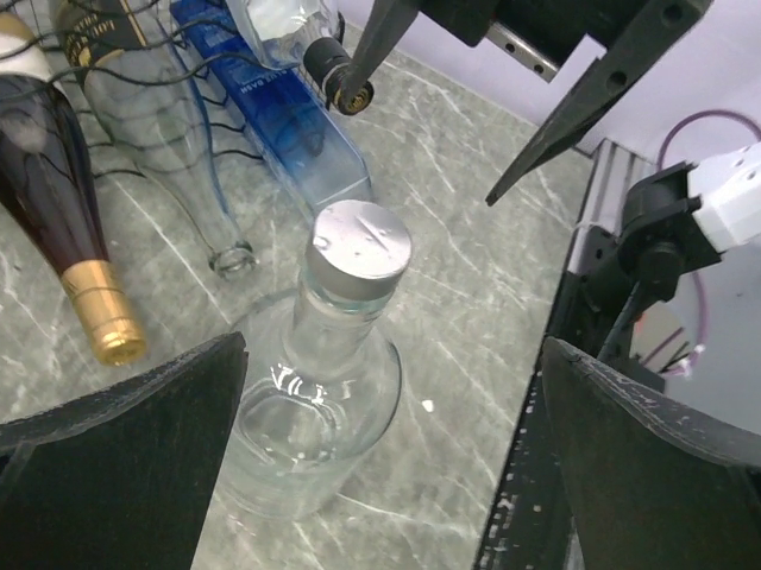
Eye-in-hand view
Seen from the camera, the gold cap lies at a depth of 30.1 cm.
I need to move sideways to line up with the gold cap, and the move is 17.9 cm left.
